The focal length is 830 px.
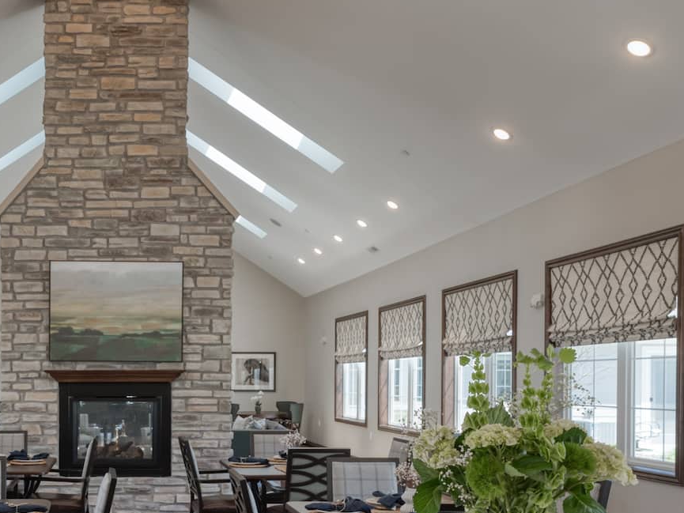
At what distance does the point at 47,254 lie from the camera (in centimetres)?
774

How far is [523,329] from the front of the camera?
8052 millimetres

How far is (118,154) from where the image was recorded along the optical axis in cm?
802

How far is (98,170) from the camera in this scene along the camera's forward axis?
7965 millimetres

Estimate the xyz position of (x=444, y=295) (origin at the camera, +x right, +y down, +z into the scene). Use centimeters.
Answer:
(104, 48, 977)

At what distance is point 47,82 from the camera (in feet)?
25.9

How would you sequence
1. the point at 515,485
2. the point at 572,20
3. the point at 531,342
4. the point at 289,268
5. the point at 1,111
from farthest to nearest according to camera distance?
the point at 289,268 → the point at 1,111 → the point at 531,342 → the point at 572,20 → the point at 515,485

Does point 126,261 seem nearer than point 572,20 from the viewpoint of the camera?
No

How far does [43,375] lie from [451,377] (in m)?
4.36

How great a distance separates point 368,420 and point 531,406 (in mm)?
10700

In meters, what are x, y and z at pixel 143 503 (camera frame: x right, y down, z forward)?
(-1.88, 2.37, 7.61)

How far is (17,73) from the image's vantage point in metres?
9.15

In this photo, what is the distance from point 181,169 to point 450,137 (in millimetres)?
2440

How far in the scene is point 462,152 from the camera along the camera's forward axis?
7.78 meters

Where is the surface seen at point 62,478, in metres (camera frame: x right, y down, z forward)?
(-2.55, 2.03, 7.17)

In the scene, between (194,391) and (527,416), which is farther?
(194,391)

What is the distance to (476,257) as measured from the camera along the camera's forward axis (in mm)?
9107

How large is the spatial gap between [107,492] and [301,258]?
425 inches

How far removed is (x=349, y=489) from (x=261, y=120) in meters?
6.02

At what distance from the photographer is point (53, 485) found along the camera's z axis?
6676mm

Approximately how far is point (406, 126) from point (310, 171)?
98.6 inches

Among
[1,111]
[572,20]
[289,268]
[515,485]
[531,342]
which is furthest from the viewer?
[289,268]
